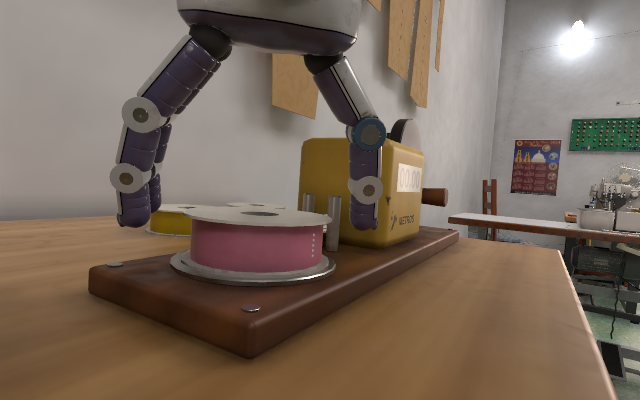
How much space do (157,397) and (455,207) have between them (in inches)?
114.49

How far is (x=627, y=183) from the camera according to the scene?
3.629 meters

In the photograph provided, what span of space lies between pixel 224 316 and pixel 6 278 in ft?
0.545

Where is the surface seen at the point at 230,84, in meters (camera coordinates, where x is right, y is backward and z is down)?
(-0.177, -0.711, -0.229)

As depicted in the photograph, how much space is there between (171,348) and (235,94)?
2.136 ft

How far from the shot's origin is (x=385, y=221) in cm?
29.2

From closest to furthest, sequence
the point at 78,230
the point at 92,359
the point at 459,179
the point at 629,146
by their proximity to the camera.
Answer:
1. the point at 92,359
2. the point at 78,230
3. the point at 459,179
4. the point at 629,146

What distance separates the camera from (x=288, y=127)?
884 mm

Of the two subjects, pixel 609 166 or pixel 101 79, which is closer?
pixel 101 79

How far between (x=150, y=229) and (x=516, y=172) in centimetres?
475.7

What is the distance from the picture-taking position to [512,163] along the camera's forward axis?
4410 mm

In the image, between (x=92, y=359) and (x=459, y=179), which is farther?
(x=459, y=179)

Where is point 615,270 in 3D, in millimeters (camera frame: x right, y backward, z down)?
(1579, -1920, 377)

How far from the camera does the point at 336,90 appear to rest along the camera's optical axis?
0.198m

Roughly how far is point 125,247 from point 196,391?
9.60 inches

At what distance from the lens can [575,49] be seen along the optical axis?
4.072 m

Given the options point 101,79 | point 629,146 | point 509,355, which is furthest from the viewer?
point 629,146

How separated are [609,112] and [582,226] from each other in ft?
10.007

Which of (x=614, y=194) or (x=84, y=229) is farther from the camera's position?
(x=614, y=194)

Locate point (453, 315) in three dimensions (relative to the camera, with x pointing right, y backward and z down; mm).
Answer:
(75, -203, 65)

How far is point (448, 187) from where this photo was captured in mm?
2521

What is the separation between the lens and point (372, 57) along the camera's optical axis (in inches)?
49.83

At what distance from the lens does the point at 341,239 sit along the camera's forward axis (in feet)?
1.012
